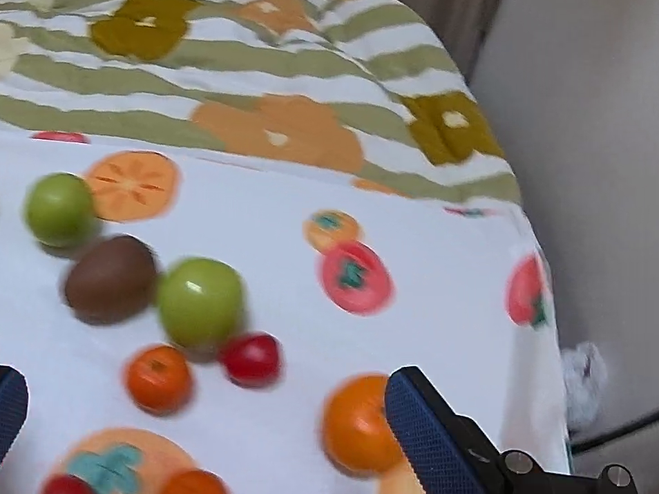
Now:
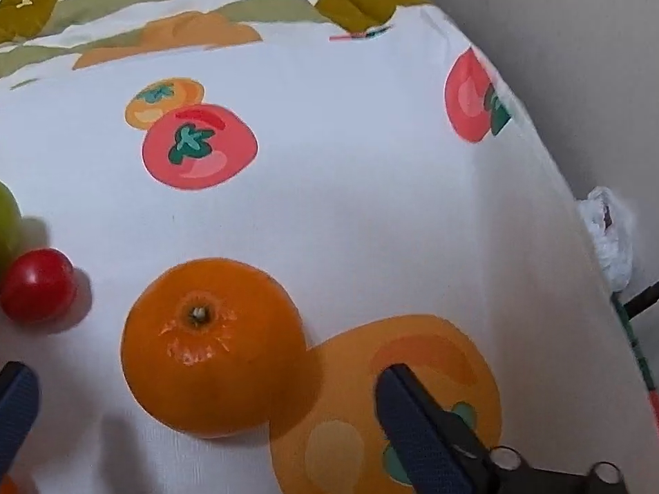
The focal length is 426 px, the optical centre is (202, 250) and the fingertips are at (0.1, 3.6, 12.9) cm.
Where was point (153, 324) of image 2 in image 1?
[349, 412]
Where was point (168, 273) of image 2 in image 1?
[353, 378]
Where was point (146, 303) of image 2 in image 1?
[341, 396]
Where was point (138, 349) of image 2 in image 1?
[337, 425]
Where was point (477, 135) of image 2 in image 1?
[520, 320]
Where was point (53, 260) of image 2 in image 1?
[272, 345]
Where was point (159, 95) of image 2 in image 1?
[330, 224]
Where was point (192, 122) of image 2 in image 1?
[352, 257]
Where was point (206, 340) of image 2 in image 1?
[377, 428]
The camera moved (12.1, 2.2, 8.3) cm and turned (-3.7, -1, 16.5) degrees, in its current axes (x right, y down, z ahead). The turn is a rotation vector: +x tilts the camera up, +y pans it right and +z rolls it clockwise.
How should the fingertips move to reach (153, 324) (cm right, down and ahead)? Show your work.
In image 1: (349, 412)
Lens distortion: too large to triangulate
Depth by eye ≈ 12.5 cm
Right of the camera = (x − centre x) × depth / focal length = (153 − 202) × 12.5 / 426 = -1.4 cm
Down from the camera = (y − centre y) × depth / focal length = (324 − 250) × 12.5 / 426 = 2.2 cm
From the fingertips = (right, down, depth) − fingertips = (-1.4, 2.2, 12.5) − (0.1, 3.6, 12.9) = (-1.5, -1.4, -0.4) cm
If I closed now, would that point be between the fingertips? maybe
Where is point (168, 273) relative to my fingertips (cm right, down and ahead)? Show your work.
In image 1: (353, 378)
Lens distortion: too large to triangulate
Depth by eye ≈ 13.9 cm
Right of the camera = (x − centre x) × depth / focal length = (168 − 202) × 13.9 / 426 = -1.1 cm
Down from the camera = (y − centre y) × depth / focal length = (273 − 250) × 13.9 / 426 = 0.8 cm
From the fingertips = (right, down, depth) − fingertips = (-1.1, 0.8, 13.9) − (0.1, 3.6, 12.9) = (-1.2, -2.8, 1.0) cm
If I closed now, would that point be between the fingertips? no
